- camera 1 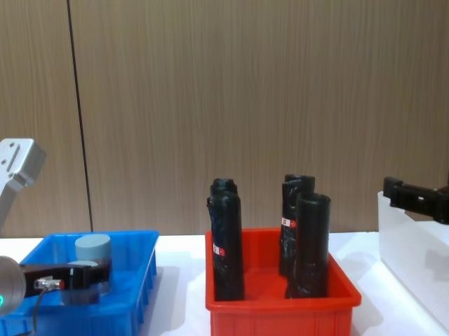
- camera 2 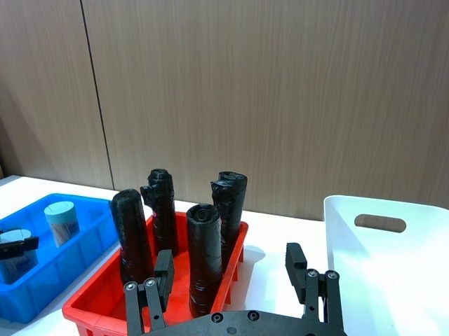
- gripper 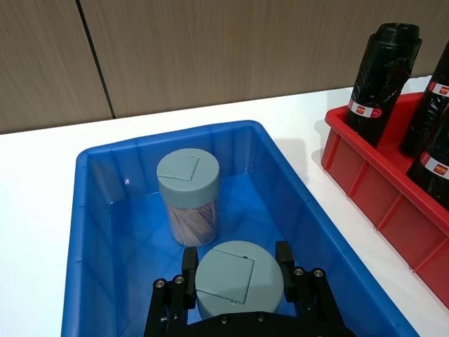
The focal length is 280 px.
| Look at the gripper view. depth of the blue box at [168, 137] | 10.4 inches |
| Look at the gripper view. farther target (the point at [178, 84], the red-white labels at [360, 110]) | The point at [178, 84] |
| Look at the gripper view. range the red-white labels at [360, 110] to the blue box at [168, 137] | 7.4 inches |
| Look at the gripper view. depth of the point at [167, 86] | 16.3 inches |
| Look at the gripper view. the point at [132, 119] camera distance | 16.4 inches |
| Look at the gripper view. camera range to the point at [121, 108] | 16.3 inches |
